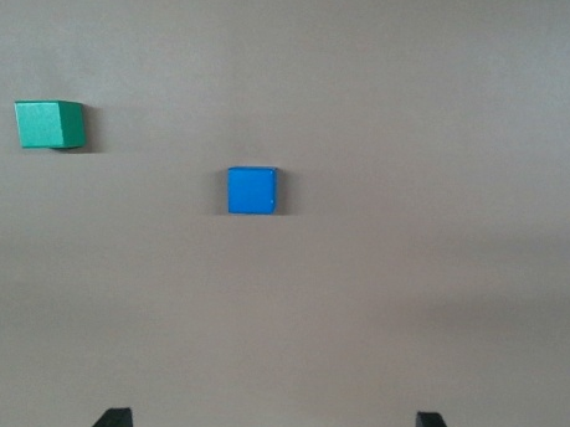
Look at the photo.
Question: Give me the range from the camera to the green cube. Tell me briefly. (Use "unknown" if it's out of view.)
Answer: Estimated at 53.3 centimetres.

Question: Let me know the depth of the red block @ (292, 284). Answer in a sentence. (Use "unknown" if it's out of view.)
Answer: unknown

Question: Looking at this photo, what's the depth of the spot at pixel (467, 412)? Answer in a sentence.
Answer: It's 60.7 centimetres away.

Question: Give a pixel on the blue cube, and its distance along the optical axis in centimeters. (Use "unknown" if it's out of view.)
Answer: (251, 190), 54.0 centimetres

